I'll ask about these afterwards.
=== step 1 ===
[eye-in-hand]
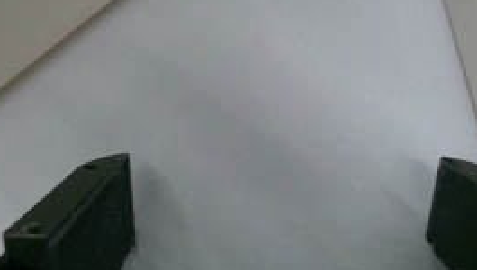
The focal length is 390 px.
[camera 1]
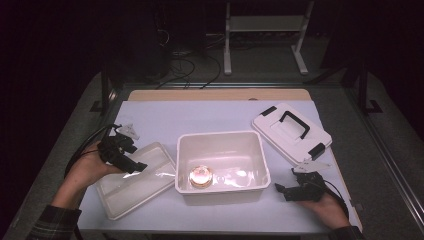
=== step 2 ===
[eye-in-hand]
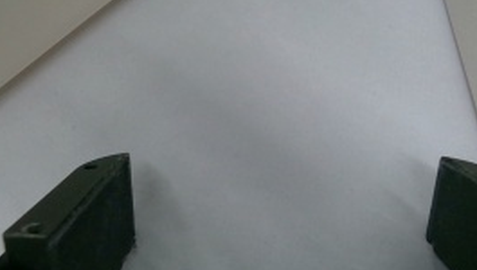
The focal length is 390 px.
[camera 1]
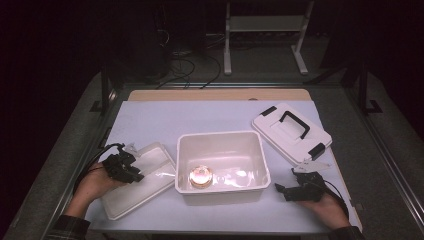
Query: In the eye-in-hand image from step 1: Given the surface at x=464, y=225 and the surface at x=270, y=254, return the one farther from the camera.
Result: The surface at x=270, y=254
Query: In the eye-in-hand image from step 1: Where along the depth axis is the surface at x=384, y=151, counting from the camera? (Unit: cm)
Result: About 11.6 centimeters
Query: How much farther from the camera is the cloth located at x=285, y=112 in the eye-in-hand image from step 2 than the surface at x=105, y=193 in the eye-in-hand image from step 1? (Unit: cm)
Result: 4.7 centimeters
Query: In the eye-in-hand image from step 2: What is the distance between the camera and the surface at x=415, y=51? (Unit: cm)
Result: About 13.4 centimeters
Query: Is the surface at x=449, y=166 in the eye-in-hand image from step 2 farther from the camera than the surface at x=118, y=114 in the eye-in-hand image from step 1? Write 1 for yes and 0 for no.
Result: 0
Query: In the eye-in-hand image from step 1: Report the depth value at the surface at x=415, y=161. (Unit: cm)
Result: About 11.4 centimeters
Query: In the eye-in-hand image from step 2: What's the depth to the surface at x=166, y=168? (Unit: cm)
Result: About 11.5 centimeters
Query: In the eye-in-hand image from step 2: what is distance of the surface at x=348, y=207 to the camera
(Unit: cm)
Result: About 10.8 centimeters
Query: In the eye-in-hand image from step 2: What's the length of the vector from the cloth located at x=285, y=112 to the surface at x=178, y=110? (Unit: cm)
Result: About 3.4 centimeters
